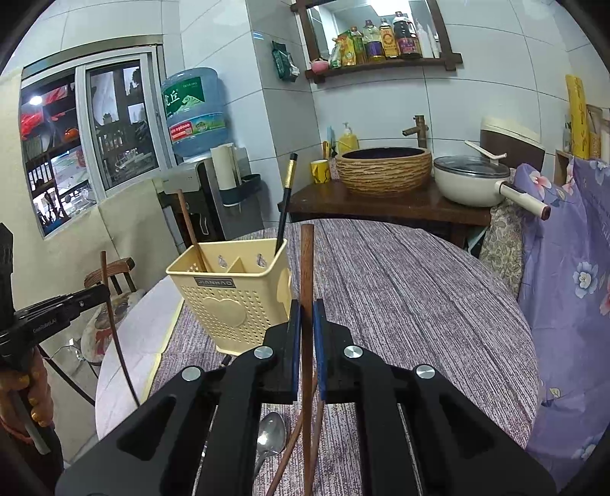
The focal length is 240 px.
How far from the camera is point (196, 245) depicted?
294 mm

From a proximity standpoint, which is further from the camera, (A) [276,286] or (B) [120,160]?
(B) [120,160]

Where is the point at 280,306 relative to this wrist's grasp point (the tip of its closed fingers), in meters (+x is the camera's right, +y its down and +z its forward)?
(-0.027, 0.028, 0.115)

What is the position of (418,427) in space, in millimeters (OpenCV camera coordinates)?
(33, 53, 47)

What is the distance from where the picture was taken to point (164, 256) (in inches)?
39.12

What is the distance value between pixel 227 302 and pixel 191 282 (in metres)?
0.047

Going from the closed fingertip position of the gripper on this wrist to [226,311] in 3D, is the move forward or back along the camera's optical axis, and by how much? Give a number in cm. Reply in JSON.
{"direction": "forward", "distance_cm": 12.2}

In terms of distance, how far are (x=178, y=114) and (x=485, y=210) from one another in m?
1.145

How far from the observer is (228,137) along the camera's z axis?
0.919 metres

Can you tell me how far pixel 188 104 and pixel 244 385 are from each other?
0.981 m

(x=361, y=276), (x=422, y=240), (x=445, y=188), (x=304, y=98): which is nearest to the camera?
(x=361, y=276)

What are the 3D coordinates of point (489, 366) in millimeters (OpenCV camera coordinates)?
(234, 152, 199)

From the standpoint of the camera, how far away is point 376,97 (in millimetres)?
913

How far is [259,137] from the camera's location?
35.02 inches

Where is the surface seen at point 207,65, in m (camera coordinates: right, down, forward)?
(-0.468, -0.868, 0.801)

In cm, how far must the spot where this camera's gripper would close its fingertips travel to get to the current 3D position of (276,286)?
10.6

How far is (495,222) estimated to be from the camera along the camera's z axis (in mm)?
537

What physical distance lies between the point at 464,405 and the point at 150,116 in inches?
51.37

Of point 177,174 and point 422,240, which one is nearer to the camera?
point 422,240

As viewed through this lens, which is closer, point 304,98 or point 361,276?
point 361,276

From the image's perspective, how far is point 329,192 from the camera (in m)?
0.937

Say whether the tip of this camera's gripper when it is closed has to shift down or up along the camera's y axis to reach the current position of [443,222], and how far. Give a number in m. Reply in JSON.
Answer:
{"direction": "up", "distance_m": 0.114}

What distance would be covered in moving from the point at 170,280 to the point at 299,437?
0.484 meters

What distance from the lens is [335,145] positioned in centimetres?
113.0

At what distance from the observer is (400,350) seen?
269 mm

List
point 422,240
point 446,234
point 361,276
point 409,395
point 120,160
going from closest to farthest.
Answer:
point 409,395 < point 361,276 < point 422,240 < point 446,234 < point 120,160

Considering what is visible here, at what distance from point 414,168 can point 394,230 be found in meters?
0.286
